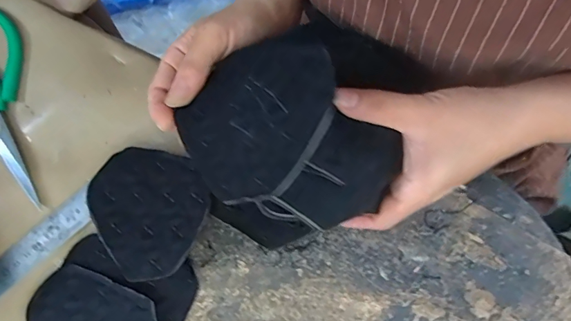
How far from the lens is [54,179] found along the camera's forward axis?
34.8 centimetres

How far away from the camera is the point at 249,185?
23.1 centimetres

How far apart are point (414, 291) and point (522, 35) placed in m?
0.192

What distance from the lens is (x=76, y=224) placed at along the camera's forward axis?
0.340 meters

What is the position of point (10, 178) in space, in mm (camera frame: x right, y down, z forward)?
(-223, 15, 345)

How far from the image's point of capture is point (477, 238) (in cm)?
32.9

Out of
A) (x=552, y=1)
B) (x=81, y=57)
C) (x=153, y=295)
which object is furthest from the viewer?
(x=81, y=57)

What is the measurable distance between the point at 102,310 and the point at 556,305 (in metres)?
0.337

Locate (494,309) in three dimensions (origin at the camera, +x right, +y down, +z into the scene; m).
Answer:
(0.157, 0.112, 0.319)

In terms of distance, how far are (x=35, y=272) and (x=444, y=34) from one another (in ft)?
1.125

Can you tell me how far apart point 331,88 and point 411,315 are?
0.194 m

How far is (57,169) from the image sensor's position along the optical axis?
1.147 ft

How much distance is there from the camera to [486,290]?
322 mm

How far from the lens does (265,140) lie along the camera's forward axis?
236 millimetres

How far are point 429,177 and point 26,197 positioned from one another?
30.9cm

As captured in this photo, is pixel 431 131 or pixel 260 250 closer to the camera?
pixel 431 131

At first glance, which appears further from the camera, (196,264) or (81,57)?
(81,57)

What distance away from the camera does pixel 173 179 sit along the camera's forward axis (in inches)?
12.60

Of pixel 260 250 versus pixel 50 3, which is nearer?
pixel 260 250

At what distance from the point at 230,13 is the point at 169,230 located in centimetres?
16.0

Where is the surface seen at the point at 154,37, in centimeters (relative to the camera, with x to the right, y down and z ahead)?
(-32.4, -30.3, 105.1)

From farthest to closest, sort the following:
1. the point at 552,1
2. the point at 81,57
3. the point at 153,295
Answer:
the point at 81,57 > the point at 153,295 > the point at 552,1

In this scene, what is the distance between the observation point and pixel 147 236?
0.316 metres
